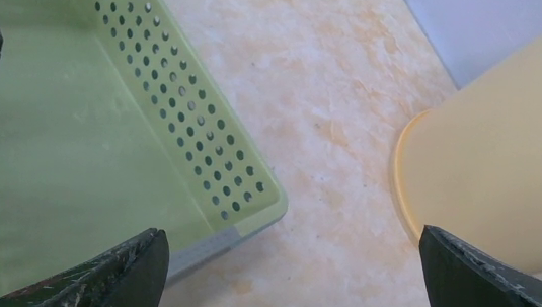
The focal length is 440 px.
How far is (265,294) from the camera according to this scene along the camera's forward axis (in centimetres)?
39.5

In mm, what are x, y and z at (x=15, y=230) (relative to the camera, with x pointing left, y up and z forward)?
(176, -54, 313)

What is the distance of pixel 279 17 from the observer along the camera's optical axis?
1.822 ft

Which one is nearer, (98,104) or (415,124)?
(98,104)

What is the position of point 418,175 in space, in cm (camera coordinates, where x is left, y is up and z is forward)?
(-16.2, -2.4, 46.6)

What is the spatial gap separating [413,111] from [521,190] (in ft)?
0.765

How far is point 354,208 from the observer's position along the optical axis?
0.472 m

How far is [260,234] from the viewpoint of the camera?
419mm

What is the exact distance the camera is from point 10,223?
31.5 centimetres

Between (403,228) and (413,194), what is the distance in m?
0.043

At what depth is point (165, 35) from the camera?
371 millimetres

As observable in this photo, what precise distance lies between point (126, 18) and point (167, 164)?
13.0 centimetres

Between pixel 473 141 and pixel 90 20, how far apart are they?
0.374 metres

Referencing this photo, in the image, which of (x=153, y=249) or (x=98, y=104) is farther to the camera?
(x=98, y=104)

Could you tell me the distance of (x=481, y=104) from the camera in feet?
1.328

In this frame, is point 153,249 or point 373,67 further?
point 373,67

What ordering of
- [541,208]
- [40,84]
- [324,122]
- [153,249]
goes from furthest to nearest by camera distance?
[324,122] > [40,84] > [541,208] > [153,249]

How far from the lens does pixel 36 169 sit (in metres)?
0.343

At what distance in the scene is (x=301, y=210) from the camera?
447 millimetres

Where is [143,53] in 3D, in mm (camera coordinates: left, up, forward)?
(108, 85, 390)

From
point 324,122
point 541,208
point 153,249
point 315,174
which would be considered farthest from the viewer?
point 324,122

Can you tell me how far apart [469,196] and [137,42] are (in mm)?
335

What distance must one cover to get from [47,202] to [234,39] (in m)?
0.275
